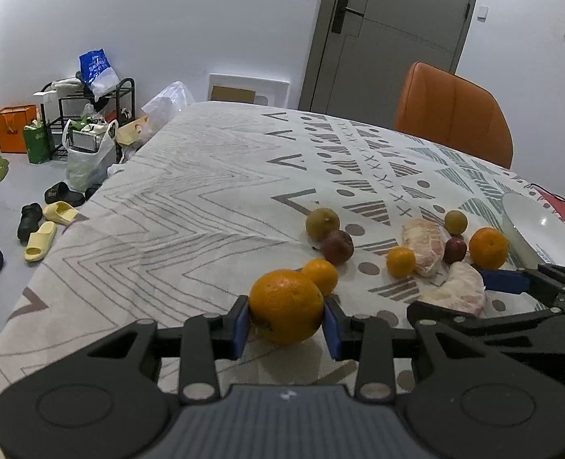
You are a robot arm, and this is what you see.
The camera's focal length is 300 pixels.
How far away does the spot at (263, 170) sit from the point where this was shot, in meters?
about 0.311 meters
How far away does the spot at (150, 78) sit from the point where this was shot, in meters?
about 1.509 meters
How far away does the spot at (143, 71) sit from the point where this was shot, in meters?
about 1.473 meters
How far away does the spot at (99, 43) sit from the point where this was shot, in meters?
about 1.314 meters
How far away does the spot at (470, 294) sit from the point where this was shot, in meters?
about 0.197 meters
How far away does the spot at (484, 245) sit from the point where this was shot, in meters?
about 0.238 meters
